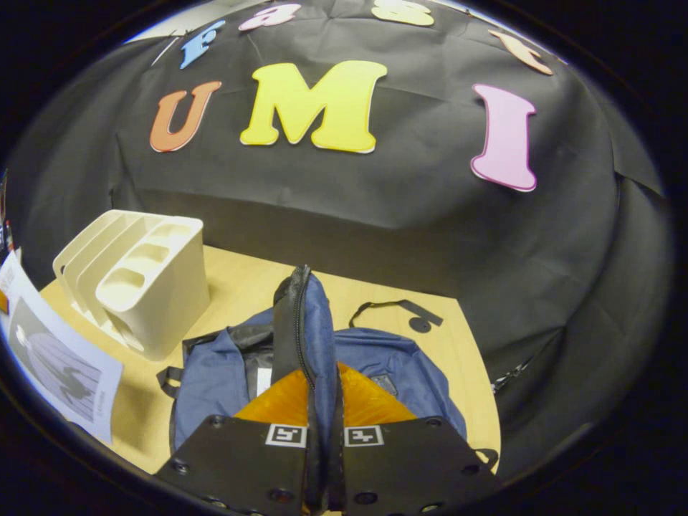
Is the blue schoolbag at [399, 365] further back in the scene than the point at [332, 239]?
no
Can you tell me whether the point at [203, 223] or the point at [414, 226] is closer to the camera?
the point at [414, 226]
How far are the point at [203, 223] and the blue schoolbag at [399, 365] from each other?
697 millimeters
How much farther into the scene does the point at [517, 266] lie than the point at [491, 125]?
139 millimeters
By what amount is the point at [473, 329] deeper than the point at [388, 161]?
132 millimeters
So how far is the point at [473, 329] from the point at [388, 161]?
610 millimeters
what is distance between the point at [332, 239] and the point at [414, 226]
210 millimeters
